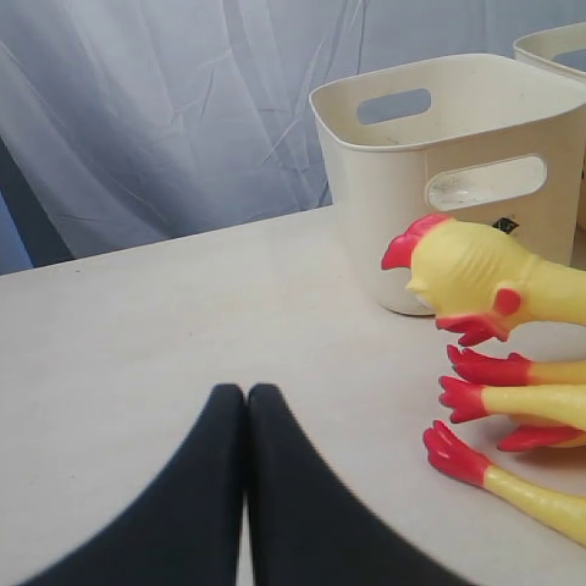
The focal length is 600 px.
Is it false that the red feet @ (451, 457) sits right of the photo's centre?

No

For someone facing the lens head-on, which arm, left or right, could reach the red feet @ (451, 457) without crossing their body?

Left

